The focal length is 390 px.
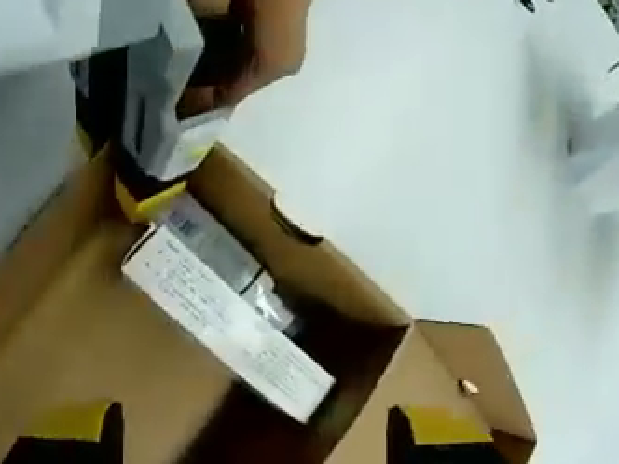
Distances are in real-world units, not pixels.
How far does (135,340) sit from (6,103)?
0.181m

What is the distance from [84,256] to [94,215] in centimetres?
3.5

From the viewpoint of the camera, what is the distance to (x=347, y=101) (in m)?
0.308

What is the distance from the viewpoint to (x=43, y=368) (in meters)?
0.179

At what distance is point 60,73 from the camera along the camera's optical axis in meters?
0.212

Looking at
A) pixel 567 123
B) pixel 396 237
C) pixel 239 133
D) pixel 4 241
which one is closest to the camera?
pixel 4 241

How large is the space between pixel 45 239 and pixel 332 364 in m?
0.156

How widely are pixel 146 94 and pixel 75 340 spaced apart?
0.531 ft

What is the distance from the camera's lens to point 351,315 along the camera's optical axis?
20.4cm

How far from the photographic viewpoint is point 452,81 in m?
0.379

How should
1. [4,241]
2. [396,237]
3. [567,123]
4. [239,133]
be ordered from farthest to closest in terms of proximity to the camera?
1. [567,123]
2. [396,237]
3. [239,133]
4. [4,241]

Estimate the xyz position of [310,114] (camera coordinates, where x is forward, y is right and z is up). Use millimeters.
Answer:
(290, 3, 89)

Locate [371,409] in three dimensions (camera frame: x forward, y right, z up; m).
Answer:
(0.168, 0.031, -0.081)

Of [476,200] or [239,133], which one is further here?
[476,200]

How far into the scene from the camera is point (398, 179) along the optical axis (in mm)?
315

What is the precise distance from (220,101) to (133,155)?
37 mm

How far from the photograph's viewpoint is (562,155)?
1.548ft

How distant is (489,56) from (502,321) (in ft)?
1.047

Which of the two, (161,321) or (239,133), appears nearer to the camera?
(161,321)

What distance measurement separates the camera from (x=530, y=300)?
0.378m

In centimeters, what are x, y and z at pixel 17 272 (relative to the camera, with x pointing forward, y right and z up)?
(13.2, -12.2, -1.8)

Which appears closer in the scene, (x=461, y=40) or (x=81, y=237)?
(x=81, y=237)

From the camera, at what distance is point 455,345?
181mm
